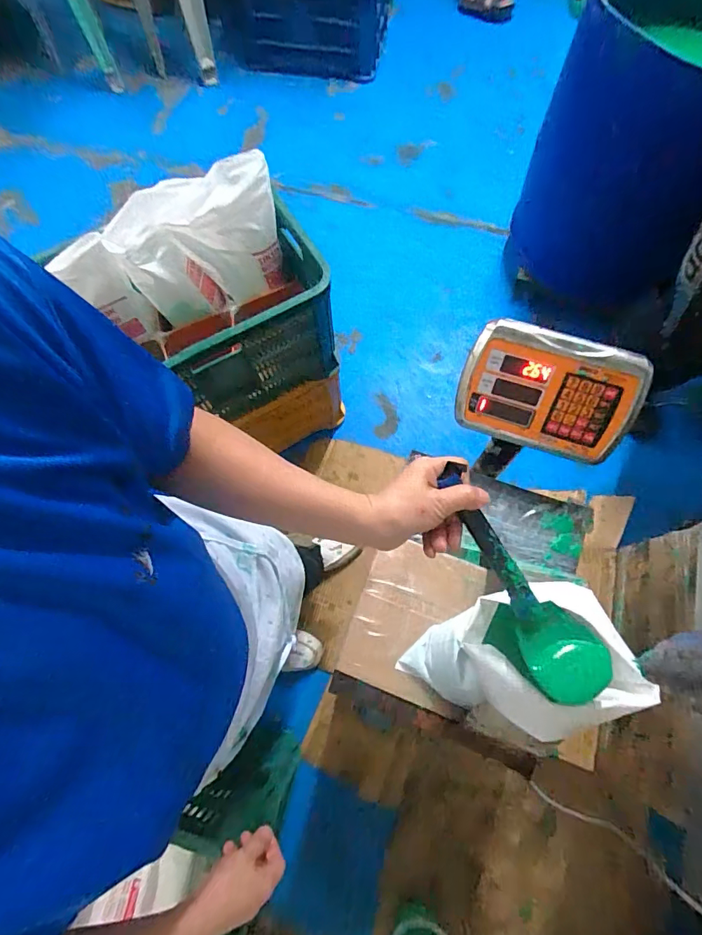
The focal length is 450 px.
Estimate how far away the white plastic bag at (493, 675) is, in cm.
57.5
